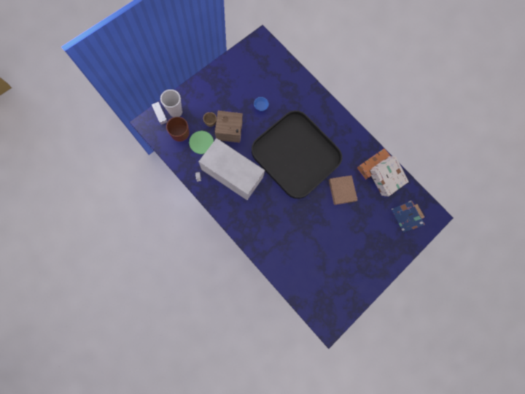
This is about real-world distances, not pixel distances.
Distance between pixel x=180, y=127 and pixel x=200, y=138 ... 8.9 cm
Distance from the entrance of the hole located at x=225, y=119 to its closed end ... 0.6 cm
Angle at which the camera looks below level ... 77°
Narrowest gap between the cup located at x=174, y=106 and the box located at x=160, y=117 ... 1.9 cm
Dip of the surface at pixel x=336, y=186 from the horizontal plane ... 1°
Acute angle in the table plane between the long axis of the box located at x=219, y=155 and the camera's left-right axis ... 34°
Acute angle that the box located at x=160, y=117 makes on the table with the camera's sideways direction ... 64°
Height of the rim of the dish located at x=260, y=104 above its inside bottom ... 1.4 cm
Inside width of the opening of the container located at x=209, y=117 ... 4.5 cm
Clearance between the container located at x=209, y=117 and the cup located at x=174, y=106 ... 8.7 cm
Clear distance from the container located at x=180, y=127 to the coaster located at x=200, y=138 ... 1.1 cm
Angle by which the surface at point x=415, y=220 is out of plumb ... 33°
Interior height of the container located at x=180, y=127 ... 5.3 cm
